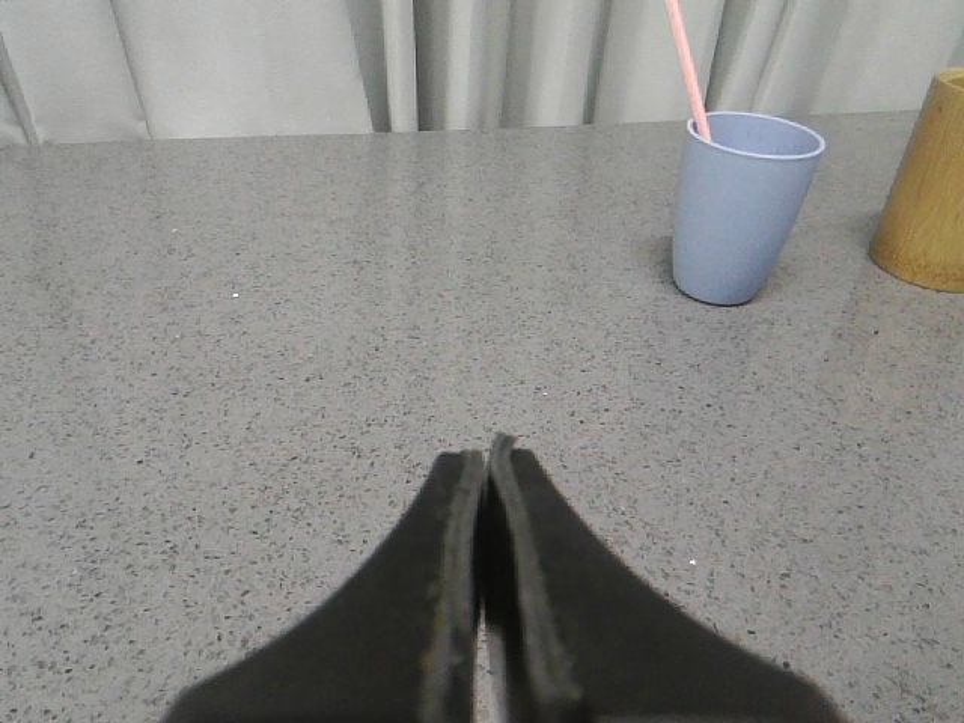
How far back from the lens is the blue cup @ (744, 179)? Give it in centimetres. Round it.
42 centimetres.
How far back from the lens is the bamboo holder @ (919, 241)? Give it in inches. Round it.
Looks like 20 inches.
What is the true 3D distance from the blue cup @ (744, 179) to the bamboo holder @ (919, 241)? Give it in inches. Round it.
7 inches
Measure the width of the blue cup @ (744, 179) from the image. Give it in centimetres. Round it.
My estimate is 7 centimetres.
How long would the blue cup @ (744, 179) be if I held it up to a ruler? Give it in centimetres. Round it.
Maybe 12 centimetres.
